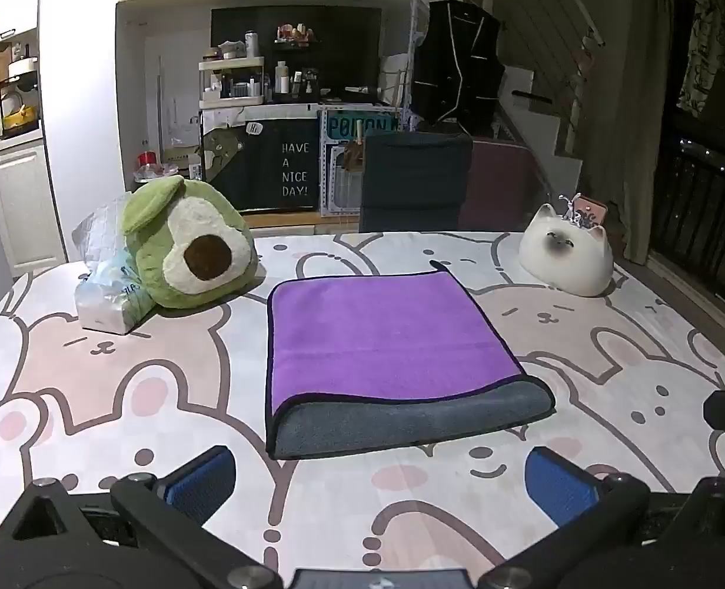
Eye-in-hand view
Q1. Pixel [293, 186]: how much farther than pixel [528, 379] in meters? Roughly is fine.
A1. About 1.8 metres

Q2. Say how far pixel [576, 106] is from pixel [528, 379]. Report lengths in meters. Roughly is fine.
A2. About 2.4 metres

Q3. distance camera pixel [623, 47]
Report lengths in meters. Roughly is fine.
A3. About 2.4 metres

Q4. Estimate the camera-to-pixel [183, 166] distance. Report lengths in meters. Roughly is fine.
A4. About 2.3 metres

